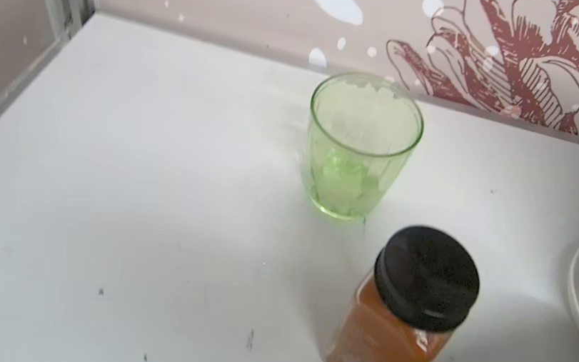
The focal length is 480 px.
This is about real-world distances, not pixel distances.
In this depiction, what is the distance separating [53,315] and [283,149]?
201 millimetres

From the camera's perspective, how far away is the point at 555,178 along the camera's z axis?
0.418 meters

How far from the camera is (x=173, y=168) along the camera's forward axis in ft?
1.204

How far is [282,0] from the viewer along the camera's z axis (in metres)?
0.467

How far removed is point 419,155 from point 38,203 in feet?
0.985

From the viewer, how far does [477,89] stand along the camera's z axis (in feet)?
1.596

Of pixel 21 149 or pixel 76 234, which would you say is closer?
pixel 76 234

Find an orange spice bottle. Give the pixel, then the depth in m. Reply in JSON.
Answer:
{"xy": [403, 319], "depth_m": 0.212}

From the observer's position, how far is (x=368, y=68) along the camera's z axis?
495mm

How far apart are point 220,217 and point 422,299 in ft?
0.572

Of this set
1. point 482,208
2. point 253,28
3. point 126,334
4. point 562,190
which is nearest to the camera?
point 126,334

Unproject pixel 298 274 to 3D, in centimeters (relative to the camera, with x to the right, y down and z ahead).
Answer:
(0.5, 5.7, 32.7)

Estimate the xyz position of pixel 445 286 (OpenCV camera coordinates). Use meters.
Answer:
(0.066, 0.041, 0.211)

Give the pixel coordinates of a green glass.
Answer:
[363,144]

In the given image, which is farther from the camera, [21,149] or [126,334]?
[21,149]

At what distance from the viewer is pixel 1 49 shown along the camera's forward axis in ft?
1.416

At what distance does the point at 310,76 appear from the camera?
1.498 ft

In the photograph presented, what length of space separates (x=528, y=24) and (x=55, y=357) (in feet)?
1.476

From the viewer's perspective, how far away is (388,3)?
45.1 centimetres
